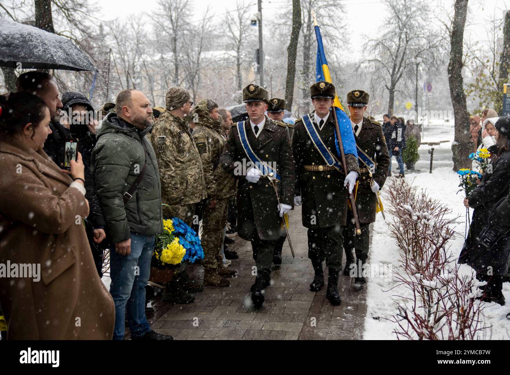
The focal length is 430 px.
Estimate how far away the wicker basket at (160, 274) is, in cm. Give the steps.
Edge pixels: (150, 272), (173, 274)
True size ≈ 24.8 cm
Size in pixels = √((173 − 150)² + (274 − 272)²) = 23 px
Depth = focal length × true size / size in pixels = 430 × 24.8 / 23 = 463.7 cm
